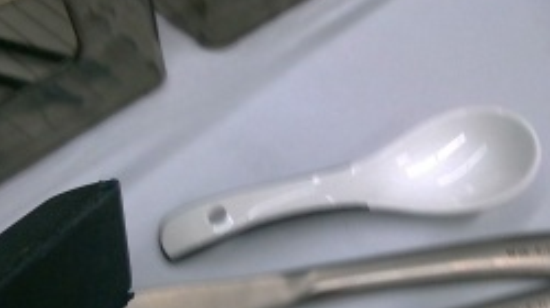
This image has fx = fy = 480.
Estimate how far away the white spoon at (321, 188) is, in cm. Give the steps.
True span ≈ 13.3 cm
Edge pixels: (163, 220), (538, 145)
Span in pixels = √((538 − 163)² + (220 − 145)²) = 382 px
Depth = focal length × true span ÷ span in pixels = 480 × 13.3 ÷ 382 = 16.7 cm
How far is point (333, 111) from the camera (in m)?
0.20
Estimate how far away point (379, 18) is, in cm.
24.7
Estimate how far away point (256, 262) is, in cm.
15.7
